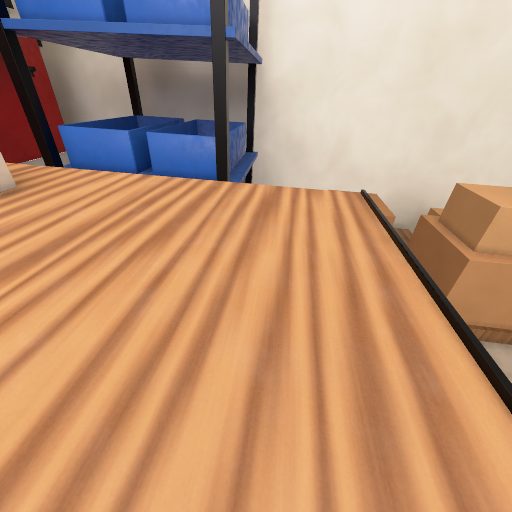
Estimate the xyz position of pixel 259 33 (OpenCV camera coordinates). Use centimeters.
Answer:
(2.3, -146.6, 164.9)

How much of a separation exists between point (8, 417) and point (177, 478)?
13.4 cm

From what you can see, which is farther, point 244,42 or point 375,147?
point 375,147

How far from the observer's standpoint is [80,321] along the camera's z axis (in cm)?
25.8

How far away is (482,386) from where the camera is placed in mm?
219

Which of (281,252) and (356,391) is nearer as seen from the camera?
(356,391)

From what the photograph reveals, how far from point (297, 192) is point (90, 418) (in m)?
0.574

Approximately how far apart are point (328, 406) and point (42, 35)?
1616 mm

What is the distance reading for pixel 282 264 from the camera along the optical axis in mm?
361

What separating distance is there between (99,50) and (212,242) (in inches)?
66.70

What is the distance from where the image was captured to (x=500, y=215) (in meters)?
1.053

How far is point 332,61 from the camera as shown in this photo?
5.513 feet

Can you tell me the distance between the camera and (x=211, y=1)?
32.21 inches

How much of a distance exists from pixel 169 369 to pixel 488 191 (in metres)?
1.609

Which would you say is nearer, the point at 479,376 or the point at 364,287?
the point at 479,376

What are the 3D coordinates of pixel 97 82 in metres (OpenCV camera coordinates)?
(-1.215, -1.330, 1.919)

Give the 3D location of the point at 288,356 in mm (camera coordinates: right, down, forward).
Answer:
(31, 94, 235)

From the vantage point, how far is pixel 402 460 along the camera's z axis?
17.1 centimetres

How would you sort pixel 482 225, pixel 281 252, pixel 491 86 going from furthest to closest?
pixel 491 86
pixel 482 225
pixel 281 252

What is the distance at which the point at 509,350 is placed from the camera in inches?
49.66

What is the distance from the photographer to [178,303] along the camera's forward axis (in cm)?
28.6

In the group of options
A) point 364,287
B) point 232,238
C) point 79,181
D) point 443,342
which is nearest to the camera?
point 443,342

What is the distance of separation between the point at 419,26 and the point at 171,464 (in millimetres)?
2327
